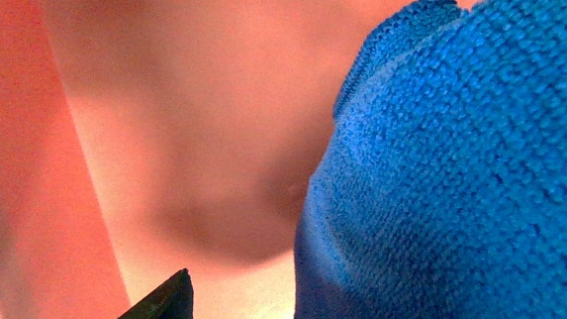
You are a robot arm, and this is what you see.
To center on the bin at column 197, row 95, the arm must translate left.
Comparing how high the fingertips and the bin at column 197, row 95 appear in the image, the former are lower.
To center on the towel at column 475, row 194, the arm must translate right.
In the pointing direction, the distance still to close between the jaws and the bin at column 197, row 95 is 0.149 m.
